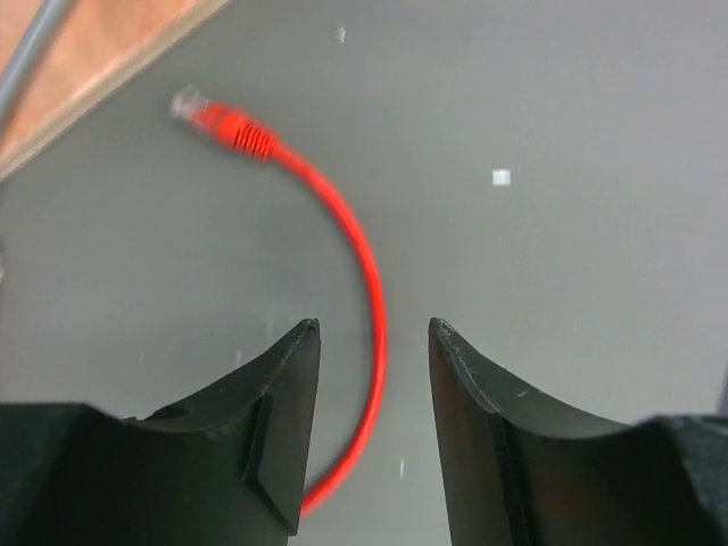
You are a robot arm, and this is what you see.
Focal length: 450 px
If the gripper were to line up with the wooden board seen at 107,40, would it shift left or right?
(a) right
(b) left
(b)
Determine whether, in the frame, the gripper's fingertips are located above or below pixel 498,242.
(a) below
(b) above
(a)
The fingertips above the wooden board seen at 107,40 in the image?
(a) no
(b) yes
(a)
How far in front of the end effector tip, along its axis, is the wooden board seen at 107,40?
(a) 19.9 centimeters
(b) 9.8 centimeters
(b)
